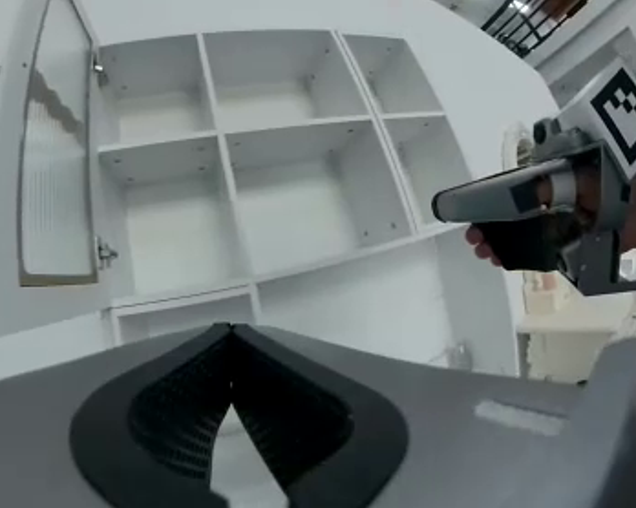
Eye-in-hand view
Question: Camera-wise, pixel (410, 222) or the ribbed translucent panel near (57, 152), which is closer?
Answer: That would be the ribbed translucent panel near (57, 152).

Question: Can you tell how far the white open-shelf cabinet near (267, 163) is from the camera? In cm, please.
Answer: 75.8 cm.

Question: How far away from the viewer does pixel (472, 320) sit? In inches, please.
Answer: The camera is 36.5 in from pixel (472, 320).

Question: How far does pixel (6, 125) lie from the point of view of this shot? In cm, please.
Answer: I'd say 14.4 cm.

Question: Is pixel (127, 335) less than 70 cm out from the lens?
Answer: yes

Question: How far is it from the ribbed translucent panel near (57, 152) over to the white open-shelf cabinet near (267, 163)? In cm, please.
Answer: About 56.4 cm, straight-line.

